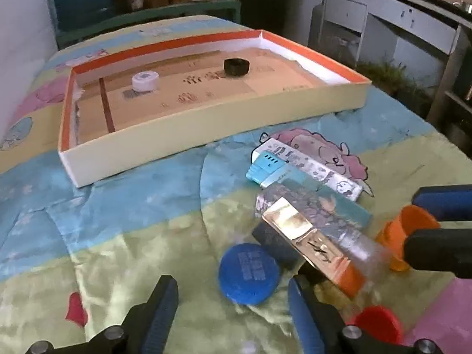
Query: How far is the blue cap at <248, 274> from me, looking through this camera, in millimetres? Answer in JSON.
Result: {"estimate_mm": 121}
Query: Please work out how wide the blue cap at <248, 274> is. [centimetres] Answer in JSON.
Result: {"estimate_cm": 2.9}
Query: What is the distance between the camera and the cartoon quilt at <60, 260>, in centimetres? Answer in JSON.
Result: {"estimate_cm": 13.1}
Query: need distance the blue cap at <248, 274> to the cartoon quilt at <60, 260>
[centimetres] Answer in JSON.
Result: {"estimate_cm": 11.0}
